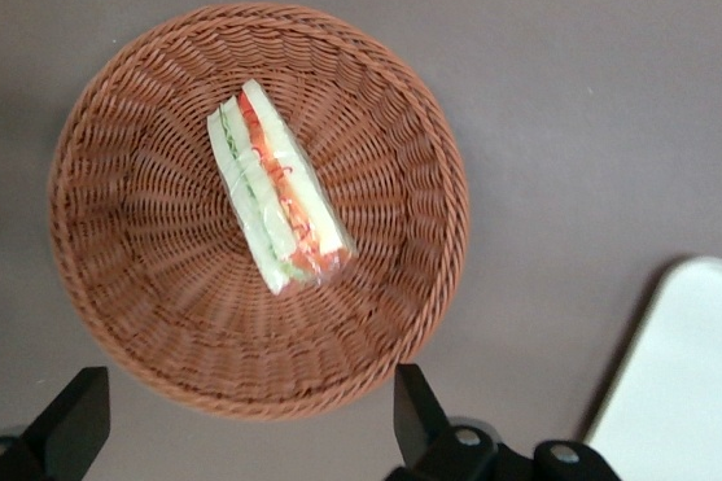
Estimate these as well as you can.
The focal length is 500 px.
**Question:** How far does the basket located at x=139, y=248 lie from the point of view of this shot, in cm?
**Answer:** ~39.8 centimetres

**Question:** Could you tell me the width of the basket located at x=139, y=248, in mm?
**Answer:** ~292 millimetres

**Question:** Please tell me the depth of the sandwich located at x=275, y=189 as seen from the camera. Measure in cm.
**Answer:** ~29.4 centimetres

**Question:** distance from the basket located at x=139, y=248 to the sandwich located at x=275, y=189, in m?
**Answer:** ~0.164 metres

